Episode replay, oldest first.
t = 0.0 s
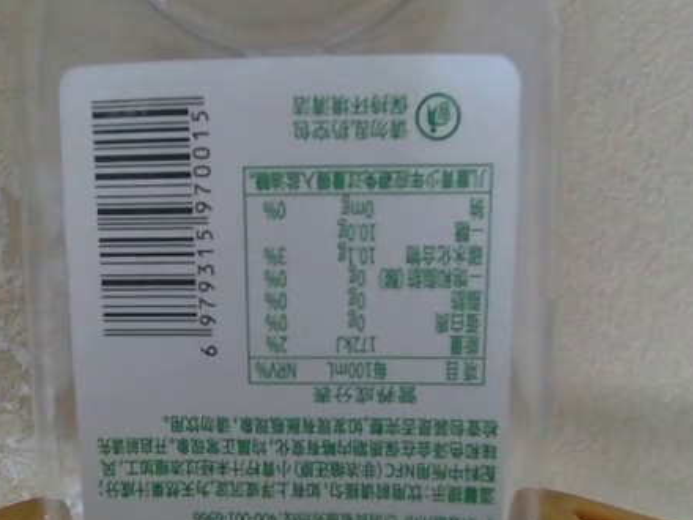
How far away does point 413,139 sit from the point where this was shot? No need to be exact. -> 7 cm
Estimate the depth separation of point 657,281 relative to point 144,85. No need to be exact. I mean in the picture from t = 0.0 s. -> 4 cm
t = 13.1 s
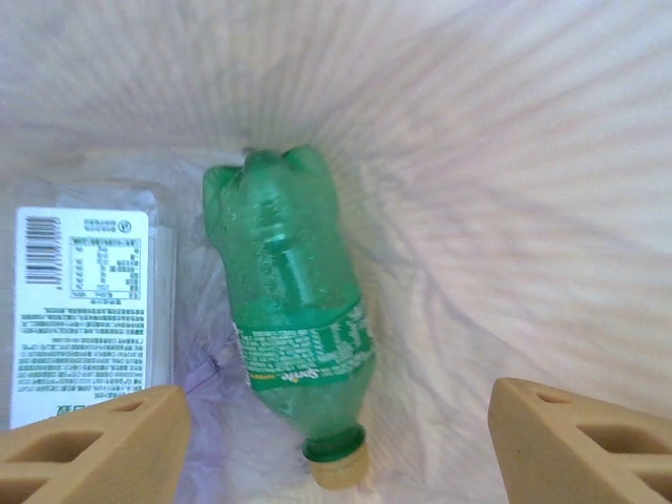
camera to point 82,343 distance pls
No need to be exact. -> 17 cm
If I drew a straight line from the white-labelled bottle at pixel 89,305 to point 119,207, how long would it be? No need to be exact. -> 5 cm
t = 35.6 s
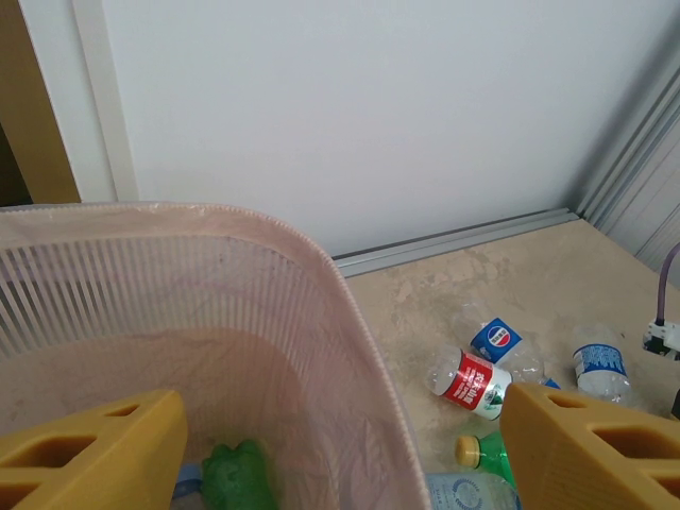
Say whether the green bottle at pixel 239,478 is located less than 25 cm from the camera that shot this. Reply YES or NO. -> NO
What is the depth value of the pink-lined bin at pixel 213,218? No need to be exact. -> 25 cm
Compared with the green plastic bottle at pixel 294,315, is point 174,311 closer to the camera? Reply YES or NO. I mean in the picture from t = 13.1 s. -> NO
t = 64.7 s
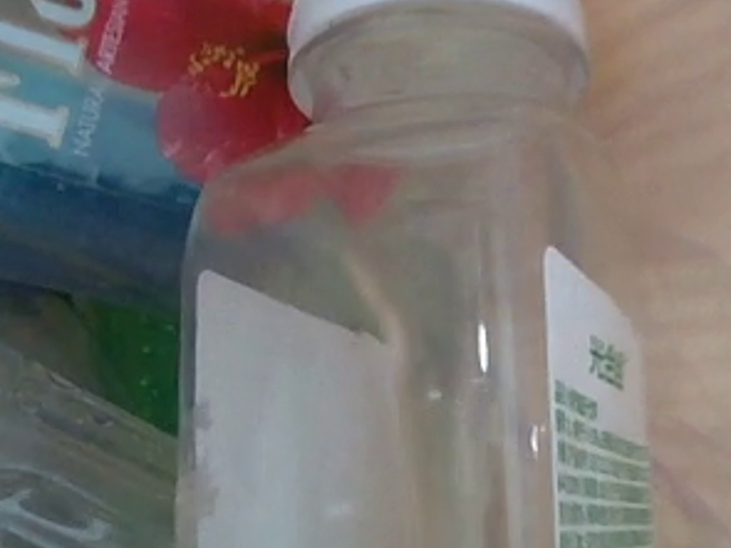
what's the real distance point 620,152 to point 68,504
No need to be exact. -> 9 cm
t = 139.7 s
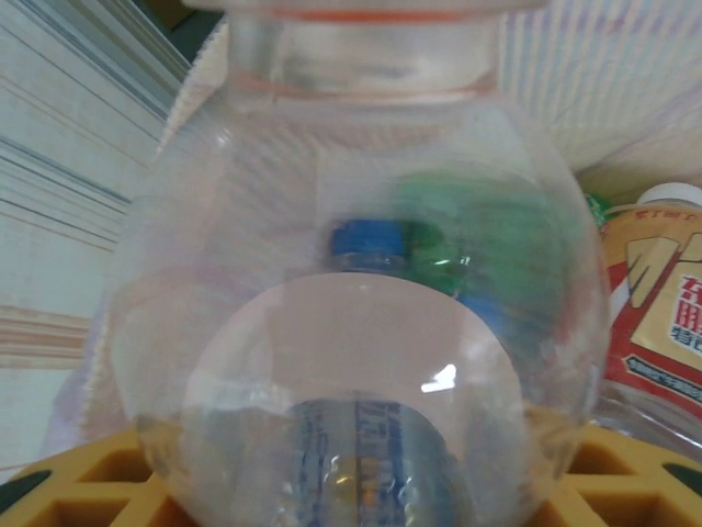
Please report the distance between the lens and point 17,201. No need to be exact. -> 26 cm
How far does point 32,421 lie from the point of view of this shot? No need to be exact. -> 25 cm
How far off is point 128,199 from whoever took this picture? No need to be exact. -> 34 cm
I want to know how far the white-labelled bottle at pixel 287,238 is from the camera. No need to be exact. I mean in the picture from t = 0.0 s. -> 7 cm
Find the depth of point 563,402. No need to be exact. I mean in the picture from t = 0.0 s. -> 12 cm
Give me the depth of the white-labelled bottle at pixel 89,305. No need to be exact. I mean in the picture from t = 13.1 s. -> 17 cm
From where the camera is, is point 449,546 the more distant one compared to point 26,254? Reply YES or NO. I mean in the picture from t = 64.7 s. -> NO
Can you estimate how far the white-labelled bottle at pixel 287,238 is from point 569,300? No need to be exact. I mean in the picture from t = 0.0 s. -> 6 cm
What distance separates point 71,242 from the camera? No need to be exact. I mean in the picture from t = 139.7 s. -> 29 cm
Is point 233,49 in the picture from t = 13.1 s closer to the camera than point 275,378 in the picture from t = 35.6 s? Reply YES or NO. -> YES
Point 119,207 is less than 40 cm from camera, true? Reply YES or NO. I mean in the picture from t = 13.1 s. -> YES
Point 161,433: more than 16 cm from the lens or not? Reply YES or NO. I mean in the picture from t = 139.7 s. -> NO
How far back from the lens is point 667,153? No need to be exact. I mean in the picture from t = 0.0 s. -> 12 cm
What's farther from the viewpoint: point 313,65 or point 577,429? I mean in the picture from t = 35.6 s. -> point 313,65
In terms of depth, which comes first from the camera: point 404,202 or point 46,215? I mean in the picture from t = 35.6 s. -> point 46,215
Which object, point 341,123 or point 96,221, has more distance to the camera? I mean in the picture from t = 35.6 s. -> point 341,123
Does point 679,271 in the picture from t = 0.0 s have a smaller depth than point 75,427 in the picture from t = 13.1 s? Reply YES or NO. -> NO
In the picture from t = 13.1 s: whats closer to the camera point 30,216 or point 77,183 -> point 30,216
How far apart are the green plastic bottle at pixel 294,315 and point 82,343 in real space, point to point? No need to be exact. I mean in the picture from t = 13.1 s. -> 9 cm
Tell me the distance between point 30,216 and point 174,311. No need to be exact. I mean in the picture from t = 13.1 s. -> 8 cm
